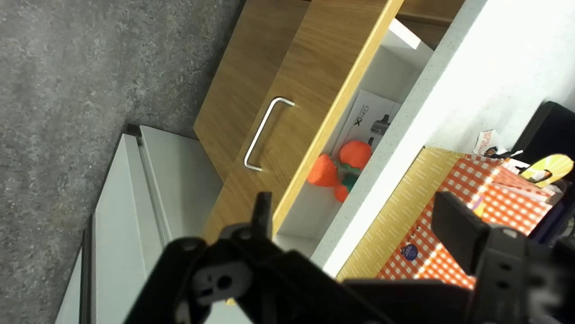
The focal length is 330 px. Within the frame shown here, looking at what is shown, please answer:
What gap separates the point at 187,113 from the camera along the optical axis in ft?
3.871

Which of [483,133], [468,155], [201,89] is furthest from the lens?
[201,89]

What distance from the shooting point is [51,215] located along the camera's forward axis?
3.741ft

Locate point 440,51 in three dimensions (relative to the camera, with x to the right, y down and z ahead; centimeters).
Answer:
(18.6, -13.5, 40.4)

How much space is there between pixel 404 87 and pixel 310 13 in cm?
22.1

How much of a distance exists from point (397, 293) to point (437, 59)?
1.259 feet

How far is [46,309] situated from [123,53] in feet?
3.451

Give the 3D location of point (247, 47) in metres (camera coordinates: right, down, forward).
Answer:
(-0.111, -0.311, 0.895)

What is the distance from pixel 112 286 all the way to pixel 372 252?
0.560m

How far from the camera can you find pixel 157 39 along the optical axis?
1031 millimetres

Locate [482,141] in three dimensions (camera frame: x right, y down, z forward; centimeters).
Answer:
(28.1, -2.9, 47.8)

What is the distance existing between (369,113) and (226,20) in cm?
73.2

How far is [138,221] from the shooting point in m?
0.654

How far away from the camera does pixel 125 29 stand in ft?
3.218

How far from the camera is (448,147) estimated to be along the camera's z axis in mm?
453

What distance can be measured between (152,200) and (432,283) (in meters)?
0.755

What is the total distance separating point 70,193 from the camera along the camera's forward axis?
1133mm

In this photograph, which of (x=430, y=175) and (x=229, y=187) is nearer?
(x=430, y=175)

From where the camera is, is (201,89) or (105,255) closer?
(105,255)

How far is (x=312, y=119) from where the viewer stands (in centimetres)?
40.0

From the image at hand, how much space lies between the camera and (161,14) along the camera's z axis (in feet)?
3.292

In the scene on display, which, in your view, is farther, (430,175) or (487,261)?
(430,175)

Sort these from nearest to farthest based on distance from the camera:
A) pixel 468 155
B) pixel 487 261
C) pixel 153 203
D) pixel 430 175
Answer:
pixel 487 261
pixel 468 155
pixel 430 175
pixel 153 203
